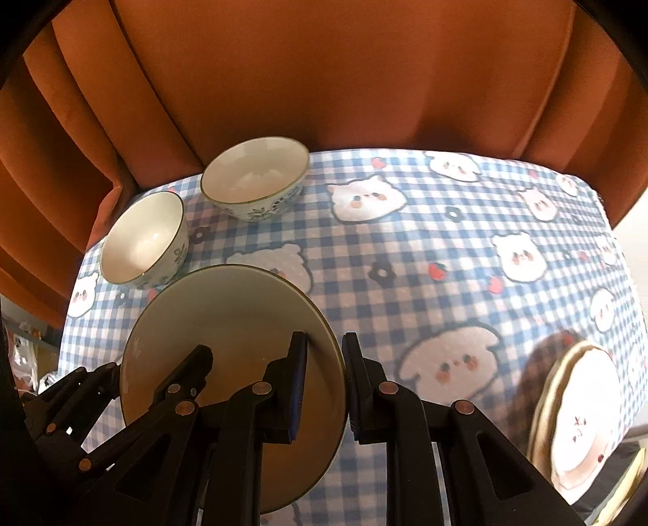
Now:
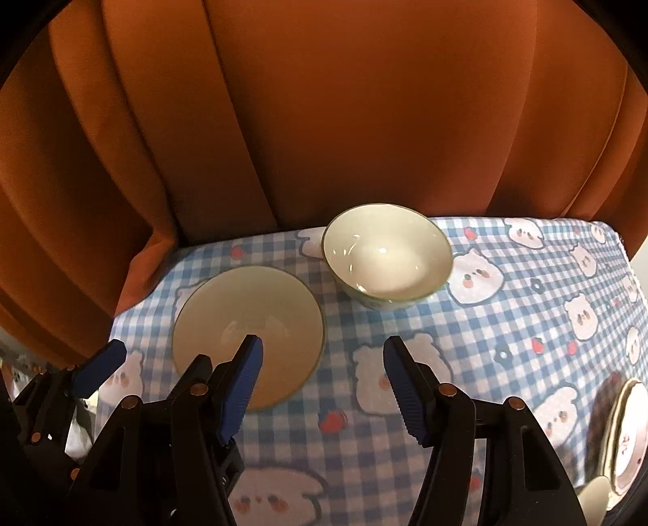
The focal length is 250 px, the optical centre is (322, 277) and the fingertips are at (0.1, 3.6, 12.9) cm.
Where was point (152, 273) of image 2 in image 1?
[111, 213]
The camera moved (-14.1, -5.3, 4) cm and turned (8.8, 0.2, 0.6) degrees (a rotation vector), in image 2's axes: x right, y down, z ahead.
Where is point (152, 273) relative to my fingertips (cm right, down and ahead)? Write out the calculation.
In image 1: (111, 213)
Lens distortion: too large to triangulate
Estimated depth ≈ 27.2 cm
Right of the camera ≈ -22.1 cm
Down from the camera ≈ -0.5 cm
From the fingertips = (right, down, depth) − fingertips = (-22.1, -0.5, 27.2) − (0.1, 3.6, 12.9) = (-22.2, -4.1, 14.3) cm
Would closing now pinch that exact spot? no
